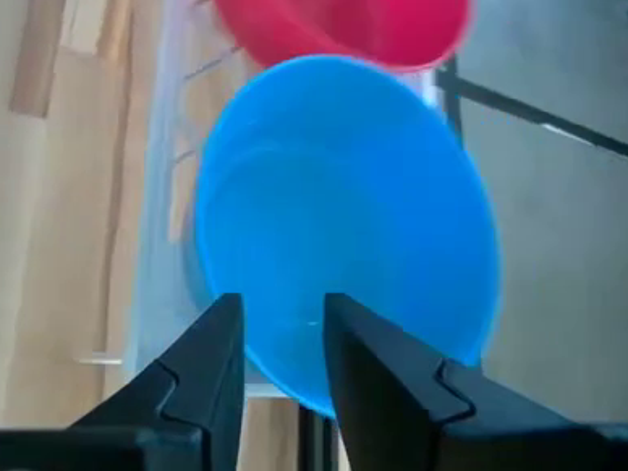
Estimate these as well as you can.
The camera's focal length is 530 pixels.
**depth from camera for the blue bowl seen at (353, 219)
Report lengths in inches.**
roughly 9 inches

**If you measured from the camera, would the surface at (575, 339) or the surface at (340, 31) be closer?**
the surface at (340, 31)

